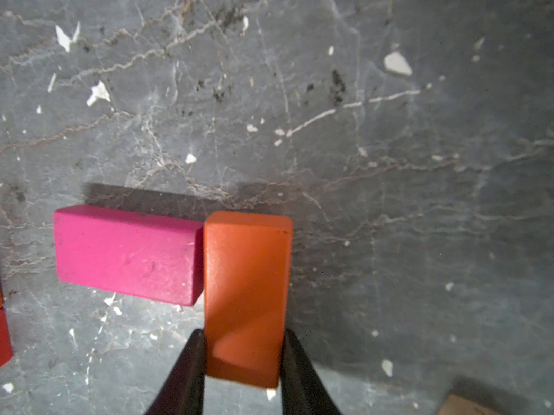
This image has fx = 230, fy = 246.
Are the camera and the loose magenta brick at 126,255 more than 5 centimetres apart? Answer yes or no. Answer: yes
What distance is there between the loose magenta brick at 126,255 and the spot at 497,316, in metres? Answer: approximately 0.142 metres
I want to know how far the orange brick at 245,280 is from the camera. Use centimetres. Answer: approximately 7.9 centimetres
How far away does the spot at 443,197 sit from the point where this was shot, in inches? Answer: approximately 3.6 inches
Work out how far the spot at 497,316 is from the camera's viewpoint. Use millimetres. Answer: approximately 100 millimetres
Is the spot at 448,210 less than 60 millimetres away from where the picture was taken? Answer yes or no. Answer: no
